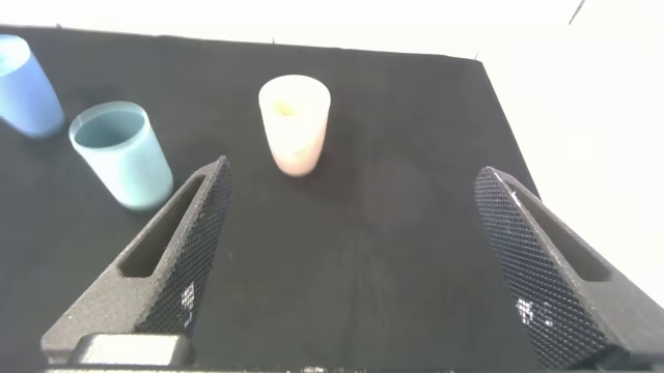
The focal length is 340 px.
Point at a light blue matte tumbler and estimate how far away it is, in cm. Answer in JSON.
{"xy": [22, 85], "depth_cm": 39.9}
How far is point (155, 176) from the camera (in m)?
0.37
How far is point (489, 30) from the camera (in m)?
0.67
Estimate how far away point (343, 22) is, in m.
0.65
